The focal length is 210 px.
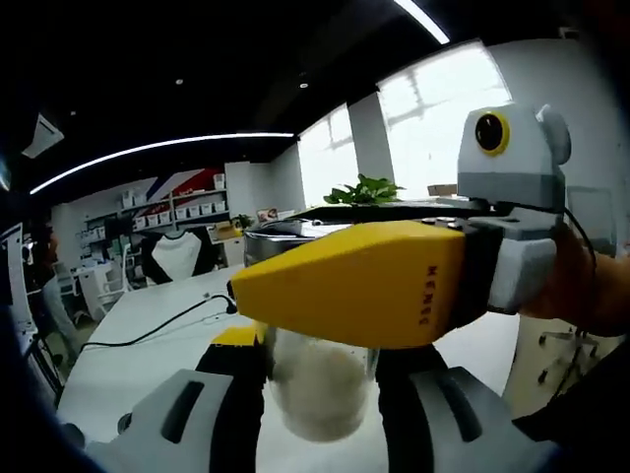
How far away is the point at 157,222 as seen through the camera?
3.74 m

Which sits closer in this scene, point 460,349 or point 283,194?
point 460,349

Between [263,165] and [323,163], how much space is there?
2386 mm

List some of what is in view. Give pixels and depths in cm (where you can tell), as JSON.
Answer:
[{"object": "black cable", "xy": [172, 320]}, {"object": "bottle", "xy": [317, 389], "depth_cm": 7.7}]

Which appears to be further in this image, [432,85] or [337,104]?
[337,104]

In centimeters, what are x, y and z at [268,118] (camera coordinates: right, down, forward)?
(-103.9, -227.0, 349.7)

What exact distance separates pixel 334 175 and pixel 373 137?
113.2 cm

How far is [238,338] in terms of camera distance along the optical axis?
8.8 centimetres

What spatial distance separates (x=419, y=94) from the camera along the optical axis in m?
1.90

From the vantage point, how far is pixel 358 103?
2.66 metres

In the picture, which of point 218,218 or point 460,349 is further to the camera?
point 218,218

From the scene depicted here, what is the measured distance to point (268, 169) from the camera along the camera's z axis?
5.46 m

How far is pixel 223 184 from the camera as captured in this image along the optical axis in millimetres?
4668

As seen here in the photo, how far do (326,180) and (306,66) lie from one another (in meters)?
2.13

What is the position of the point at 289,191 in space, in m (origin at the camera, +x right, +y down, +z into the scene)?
(-0.775, -1.067, 4.974)

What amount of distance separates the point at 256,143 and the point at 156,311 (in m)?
5.08

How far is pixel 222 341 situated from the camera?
0.08m

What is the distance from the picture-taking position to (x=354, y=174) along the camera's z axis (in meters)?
3.17
